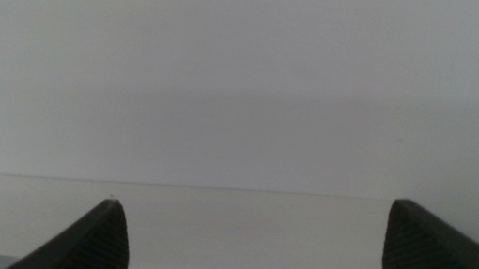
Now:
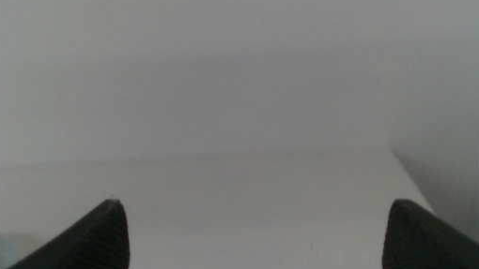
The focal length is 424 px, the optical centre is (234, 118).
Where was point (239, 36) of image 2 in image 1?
[271, 93]
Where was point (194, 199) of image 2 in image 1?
[213, 250]
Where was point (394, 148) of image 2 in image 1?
hidden
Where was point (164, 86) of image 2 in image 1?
[194, 131]
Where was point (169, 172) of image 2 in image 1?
[191, 216]
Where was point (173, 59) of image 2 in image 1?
[205, 108]
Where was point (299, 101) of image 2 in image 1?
[321, 158]
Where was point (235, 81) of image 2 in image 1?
[262, 133]
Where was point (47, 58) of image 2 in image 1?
[85, 95]
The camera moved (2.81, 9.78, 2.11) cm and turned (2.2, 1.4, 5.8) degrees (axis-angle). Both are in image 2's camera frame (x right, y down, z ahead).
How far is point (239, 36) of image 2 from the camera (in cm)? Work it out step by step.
Match in image 1: (271, 93)
Lens distortion: small
Without the rotation = (271, 93) rotated by (-2.2, -1.4, -5.8) degrees = (259, 106)
Parallax in y = 106 - 36 = 70 px
Pixels from centre = 106 - 118 = -12 px
Depth = (focal length * move down - pixels from centre * move ahead) / parallax = (424 * 9.78 - (-12) * 2.11) / 70 = (4146.72 - (-25.32)) / 70 = 4172.04 / 70 = 59.6 cm
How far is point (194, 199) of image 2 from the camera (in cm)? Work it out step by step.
Match in image 1: (213, 250)
Lens distortion: small
Without the rotation = (213, 250) rotated by (-2.2, -1.4, -5.8) degrees = (217, 270)
Parallax in y = 270 - 199 = 71 px
Pixels from centre = 270 - 118 = 152 px
Depth = (focal length * move down - pixels from centre * move ahead) / parallax = (424 * 9.78 - 152 * 2.11) / 71 = (4146.72 - 320.72) / 71 = 3826 / 71 = 53.9 cm
